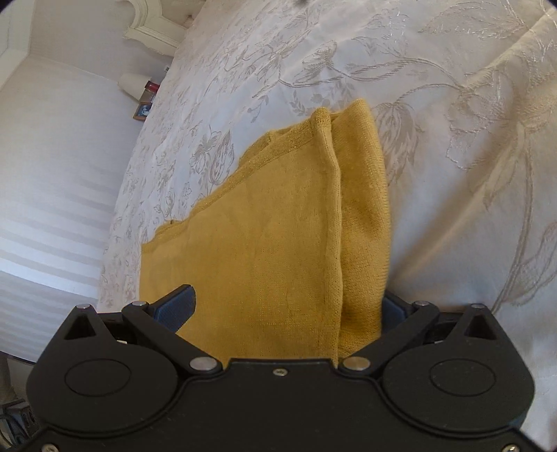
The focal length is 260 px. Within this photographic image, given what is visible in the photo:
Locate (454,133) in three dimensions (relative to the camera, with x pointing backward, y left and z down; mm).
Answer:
(-91, -77, -42)

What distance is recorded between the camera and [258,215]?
7.43 inches

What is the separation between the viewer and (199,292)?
0.731 feet

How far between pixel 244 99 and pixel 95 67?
2.16 metres

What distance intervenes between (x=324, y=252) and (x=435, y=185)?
6.3 centimetres

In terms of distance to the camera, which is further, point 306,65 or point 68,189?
point 68,189

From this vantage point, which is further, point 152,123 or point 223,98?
point 152,123

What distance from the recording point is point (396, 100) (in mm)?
121

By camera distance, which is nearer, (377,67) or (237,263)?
(377,67)

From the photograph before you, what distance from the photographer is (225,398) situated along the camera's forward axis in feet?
0.15

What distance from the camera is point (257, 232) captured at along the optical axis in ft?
0.60

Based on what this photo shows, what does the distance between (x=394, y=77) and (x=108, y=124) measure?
2073mm

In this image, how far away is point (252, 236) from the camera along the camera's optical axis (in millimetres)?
187

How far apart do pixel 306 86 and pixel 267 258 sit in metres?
0.14

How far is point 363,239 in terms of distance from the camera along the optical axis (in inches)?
4.65

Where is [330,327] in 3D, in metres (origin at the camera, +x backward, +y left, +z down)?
(-0.115, -0.023, 0.047)

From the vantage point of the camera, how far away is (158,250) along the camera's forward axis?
37.6 centimetres
